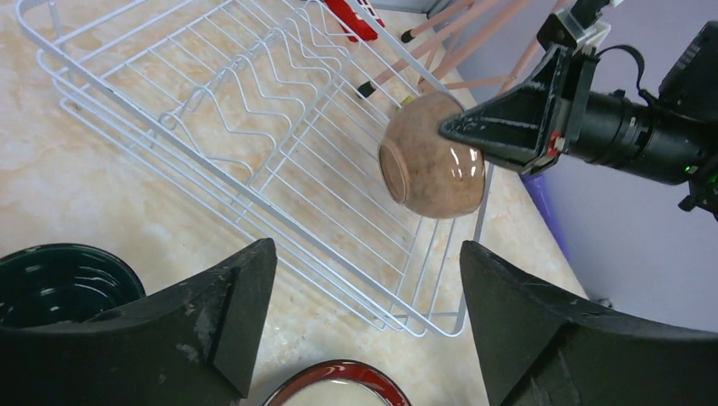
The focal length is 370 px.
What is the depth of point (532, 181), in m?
0.748
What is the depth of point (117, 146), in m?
0.333
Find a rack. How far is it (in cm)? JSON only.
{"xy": [210, 84], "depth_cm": 41.0}
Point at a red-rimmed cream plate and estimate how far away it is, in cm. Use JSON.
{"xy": [339, 382], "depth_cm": 33.9}
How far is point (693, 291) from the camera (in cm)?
65.0
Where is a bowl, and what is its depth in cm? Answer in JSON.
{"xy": [429, 165], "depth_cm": 32.0}
